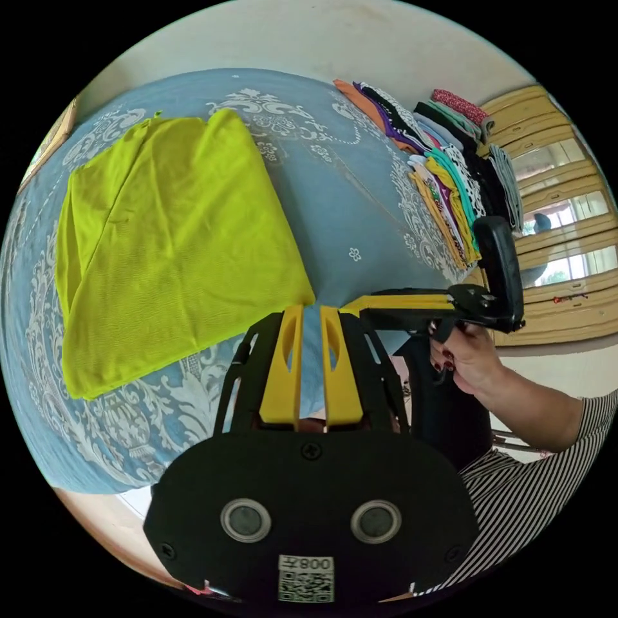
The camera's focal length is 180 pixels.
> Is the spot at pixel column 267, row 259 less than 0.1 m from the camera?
no
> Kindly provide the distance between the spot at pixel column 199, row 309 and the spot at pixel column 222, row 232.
roughly 0.094 m
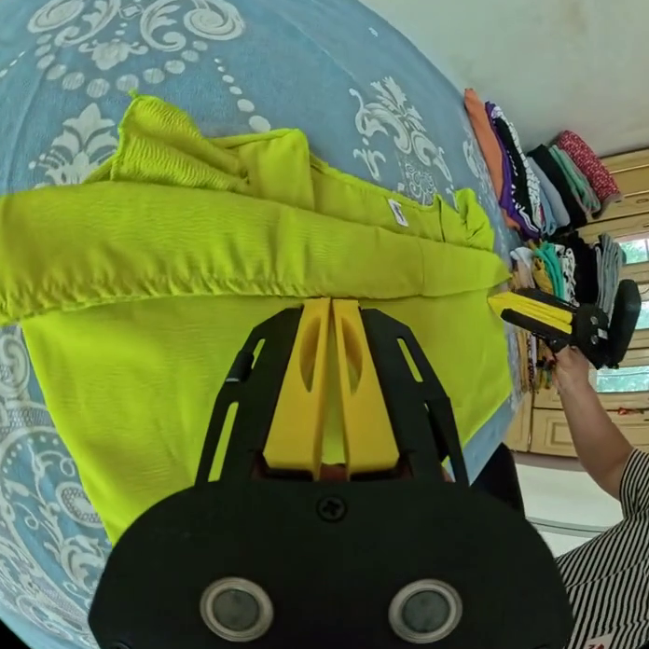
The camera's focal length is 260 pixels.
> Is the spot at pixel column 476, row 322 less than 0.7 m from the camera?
yes
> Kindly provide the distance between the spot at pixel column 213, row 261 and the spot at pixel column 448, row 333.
roughly 0.306 m
